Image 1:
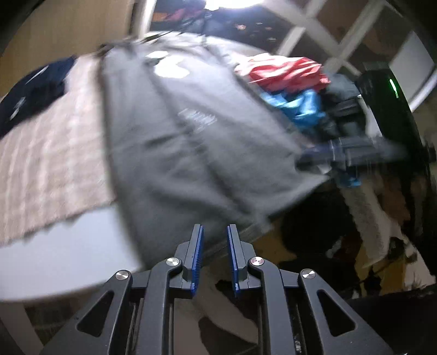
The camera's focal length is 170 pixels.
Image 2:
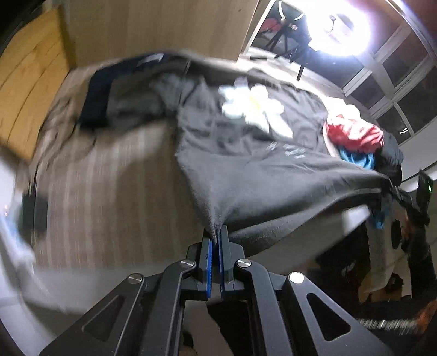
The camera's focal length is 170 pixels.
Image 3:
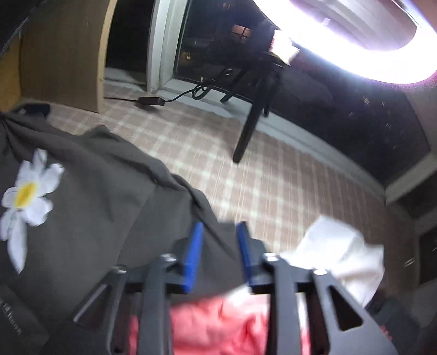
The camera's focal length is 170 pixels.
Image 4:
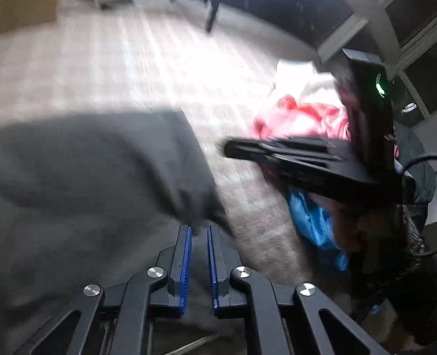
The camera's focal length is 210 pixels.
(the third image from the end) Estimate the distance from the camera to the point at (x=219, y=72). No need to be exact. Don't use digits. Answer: Thirty-six centimetres
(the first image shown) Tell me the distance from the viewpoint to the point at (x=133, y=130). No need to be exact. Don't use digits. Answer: Seventeen centimetres
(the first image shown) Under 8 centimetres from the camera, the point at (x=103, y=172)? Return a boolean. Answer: False
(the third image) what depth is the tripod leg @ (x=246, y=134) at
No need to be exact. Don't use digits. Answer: Twenty-eight centimetres
